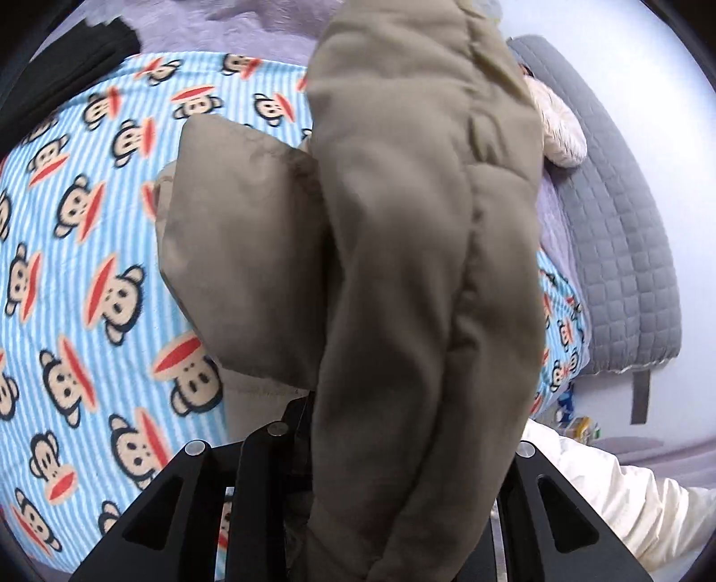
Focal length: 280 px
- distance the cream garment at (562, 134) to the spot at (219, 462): 103.4 centimeters
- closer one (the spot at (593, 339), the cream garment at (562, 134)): the cream garment at (562, 134)
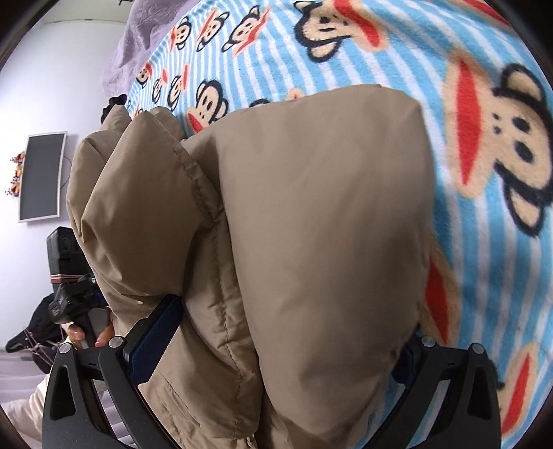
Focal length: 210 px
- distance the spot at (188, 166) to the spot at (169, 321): 7.9 centimeters
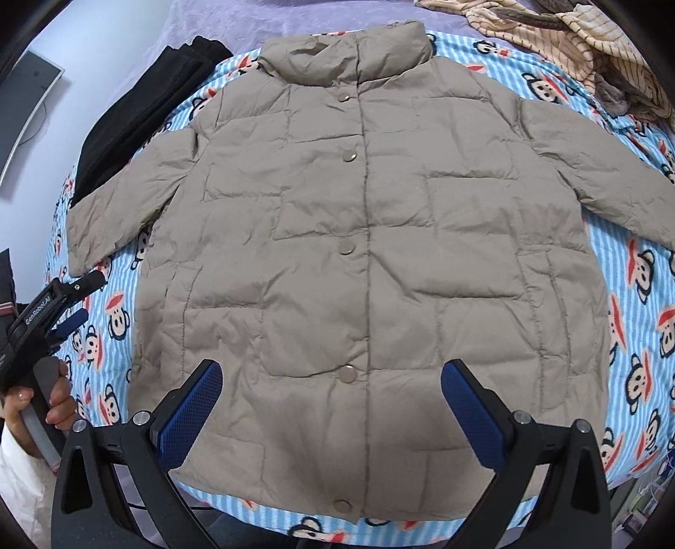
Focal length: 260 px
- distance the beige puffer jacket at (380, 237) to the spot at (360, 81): 22.0 centimeters
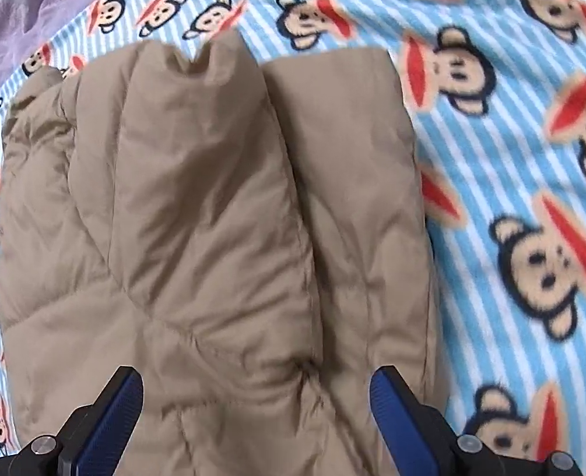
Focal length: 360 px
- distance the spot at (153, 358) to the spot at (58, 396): 6.9 centimeters
